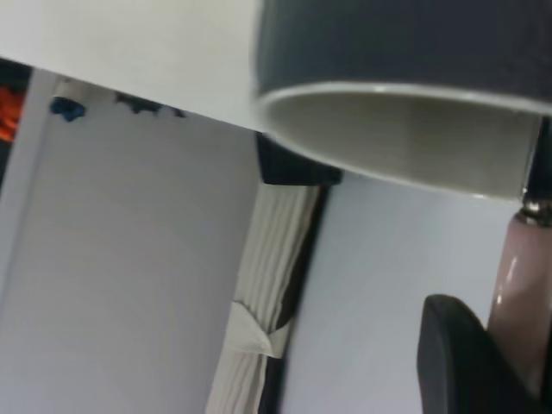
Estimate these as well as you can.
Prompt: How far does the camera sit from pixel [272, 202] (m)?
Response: Relative to the camera, pixel [272, 202] sits at a depth of 1.29 metres.

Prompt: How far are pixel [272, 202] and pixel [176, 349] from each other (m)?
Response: The distance separating pixel [272, 202] and pixel [176, 349] is roughly 0.46 metres.

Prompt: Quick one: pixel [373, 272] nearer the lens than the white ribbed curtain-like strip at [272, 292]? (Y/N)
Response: Y

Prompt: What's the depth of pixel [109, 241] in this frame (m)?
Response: The picture puts pixel [109, 241] at a depth of 1.32 metres.

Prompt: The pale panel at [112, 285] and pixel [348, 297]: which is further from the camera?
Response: Of the pale panel at [112, 285] and pixel [348, 297], the camera is farther from the pale panel at [112, 285].

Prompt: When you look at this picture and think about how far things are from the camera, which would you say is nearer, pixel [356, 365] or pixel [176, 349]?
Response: Of pixel [176, 349] and pixel [356, 365], the one nearer the lens is pixel [356, 365].

